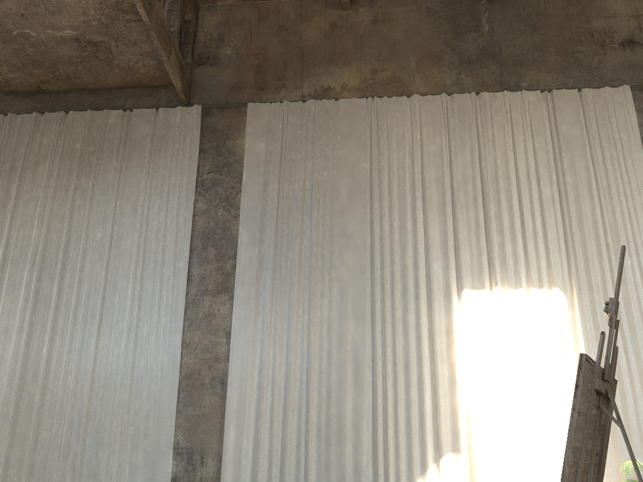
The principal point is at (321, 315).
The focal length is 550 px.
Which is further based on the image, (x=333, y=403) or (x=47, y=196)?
(x=47, y=196)

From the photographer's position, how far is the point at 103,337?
33.4 ft

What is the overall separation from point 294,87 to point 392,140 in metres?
2.57

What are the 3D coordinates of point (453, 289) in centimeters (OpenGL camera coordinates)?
(237, 47, -992)

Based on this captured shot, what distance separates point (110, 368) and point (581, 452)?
29.8ft

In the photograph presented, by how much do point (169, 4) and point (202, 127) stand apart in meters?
2.53

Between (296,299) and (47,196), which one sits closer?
(296,299)

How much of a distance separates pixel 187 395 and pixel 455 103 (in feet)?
25.4

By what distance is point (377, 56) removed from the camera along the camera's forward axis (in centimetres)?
1182

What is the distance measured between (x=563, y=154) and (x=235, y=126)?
6566 millimetres

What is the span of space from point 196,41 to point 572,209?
879cm

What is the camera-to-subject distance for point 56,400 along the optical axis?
390 inches

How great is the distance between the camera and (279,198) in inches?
426

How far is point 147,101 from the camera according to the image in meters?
11.9

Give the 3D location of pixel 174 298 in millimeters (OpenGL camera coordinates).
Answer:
(-2758, 322, -10337)

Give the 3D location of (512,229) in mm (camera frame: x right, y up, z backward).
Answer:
(3530, 1592, -10187)

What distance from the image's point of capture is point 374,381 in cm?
956

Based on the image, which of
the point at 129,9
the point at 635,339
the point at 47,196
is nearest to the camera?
the point at 635,339

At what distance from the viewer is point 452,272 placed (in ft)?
32.9

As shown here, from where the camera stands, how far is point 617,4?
11735 millimetres

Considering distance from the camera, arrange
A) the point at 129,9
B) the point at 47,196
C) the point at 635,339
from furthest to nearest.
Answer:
the point at 47,196, the point at 129,9, the point at 635,339

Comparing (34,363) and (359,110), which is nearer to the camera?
(34,363)

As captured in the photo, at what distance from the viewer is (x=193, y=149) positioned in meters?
11.3
